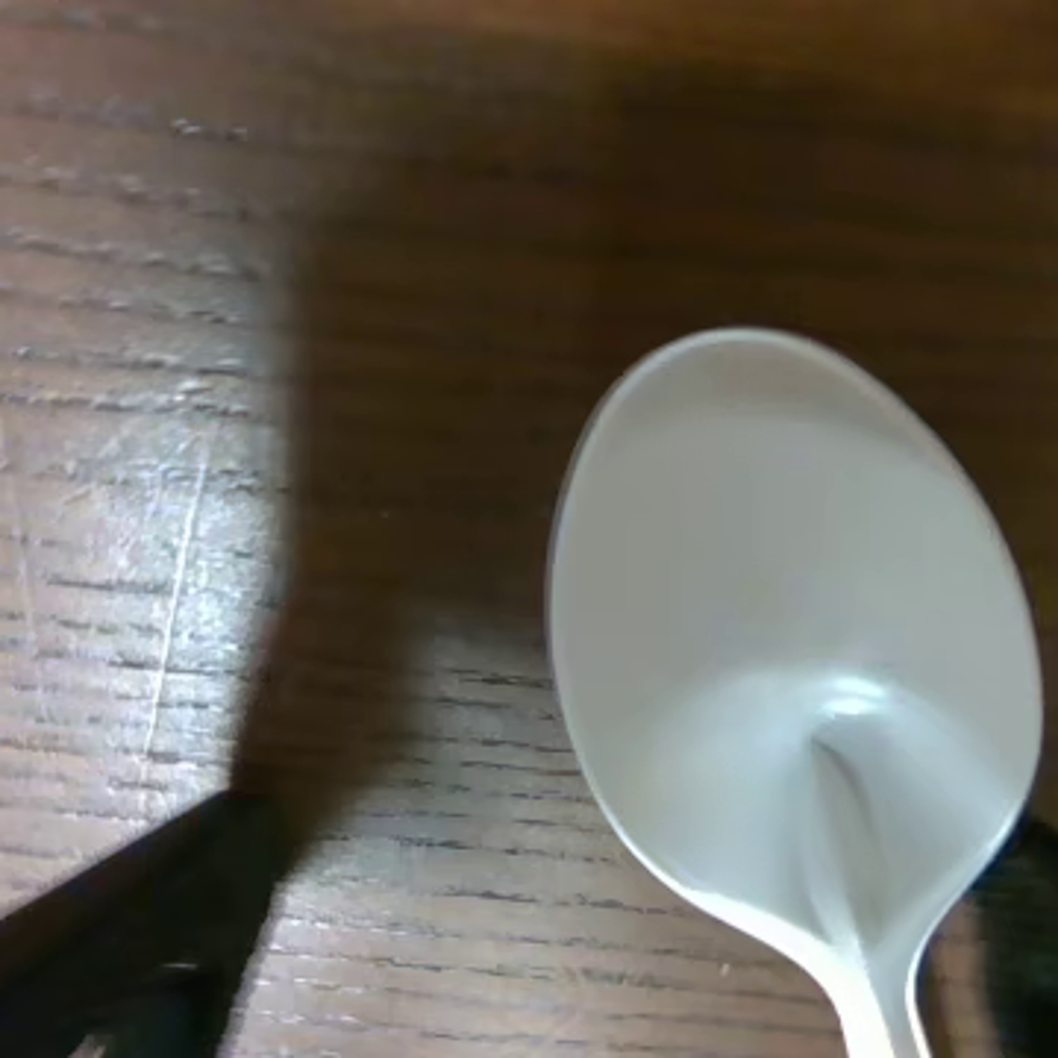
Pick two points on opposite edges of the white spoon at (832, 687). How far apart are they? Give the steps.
True size ≈ 5.0 cm
Endpoints: (578, 453), (999, 841)
Size in pixels = √((999 − 578)² + (841 − 453)²) = 573 px
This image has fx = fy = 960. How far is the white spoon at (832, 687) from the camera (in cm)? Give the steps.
Distance = focal length × true size ÷ size in pixels = 960 × 5.0 ÷ 573 = 8.4 cm
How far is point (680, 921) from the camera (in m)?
0.101
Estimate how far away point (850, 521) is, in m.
0.077
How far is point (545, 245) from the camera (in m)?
0.075
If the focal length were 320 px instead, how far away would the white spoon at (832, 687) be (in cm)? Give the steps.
Distance = focal length × true size ÷ size in pixels = 320 × 5.0 ÷ 573 = 2.8 cm
